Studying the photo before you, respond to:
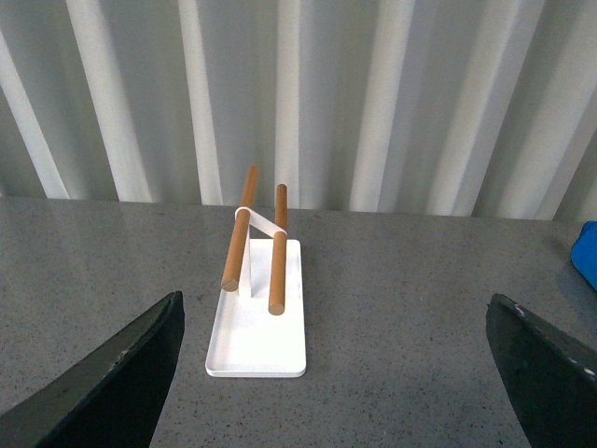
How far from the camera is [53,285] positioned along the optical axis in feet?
1.640

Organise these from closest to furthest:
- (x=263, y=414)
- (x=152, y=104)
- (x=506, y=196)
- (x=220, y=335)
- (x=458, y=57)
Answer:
1. (x=263, y=414)
2. (x=220, y=335)
3. (x=458, y=57)
4. (x=152, y=104)
5. (x=506, y=196)

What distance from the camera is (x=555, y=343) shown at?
0.252 feet

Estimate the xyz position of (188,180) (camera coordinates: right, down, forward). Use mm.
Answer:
(-211, -95, 721)

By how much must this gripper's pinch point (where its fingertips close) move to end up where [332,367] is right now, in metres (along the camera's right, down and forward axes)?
(0.029, 0.129, 0.305)

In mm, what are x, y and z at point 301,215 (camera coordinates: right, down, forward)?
(7, -27, 699)

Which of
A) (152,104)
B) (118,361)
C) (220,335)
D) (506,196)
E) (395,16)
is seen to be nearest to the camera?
(118,361)

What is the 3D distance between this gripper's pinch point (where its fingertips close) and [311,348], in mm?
346

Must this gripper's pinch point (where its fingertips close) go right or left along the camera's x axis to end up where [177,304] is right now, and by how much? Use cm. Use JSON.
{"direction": "left", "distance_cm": 4.0}

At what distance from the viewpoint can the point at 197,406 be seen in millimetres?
361

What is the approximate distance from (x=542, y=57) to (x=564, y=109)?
9.2 centimetres

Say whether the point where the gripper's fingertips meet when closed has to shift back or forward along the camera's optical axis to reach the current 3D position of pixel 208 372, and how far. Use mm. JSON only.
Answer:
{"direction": "forward", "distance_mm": 289}

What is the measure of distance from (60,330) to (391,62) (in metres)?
0.571

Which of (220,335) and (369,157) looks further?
(369,157)

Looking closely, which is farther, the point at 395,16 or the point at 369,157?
the point at 369,157

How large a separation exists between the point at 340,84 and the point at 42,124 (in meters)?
0.499

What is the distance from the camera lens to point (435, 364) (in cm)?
41.7

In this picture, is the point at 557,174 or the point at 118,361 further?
the point at 557,174

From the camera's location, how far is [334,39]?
21.86 inches

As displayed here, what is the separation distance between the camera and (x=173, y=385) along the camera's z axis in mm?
379

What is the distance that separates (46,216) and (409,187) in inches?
26.10

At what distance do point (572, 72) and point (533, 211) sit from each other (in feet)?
0.850

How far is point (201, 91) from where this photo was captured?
1.900 ft

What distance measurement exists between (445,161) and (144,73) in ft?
1.767

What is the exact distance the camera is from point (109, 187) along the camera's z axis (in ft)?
2.405

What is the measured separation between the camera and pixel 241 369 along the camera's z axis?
39.8cm

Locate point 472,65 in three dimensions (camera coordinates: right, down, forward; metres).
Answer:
(0.273, -0.256, 0.578)
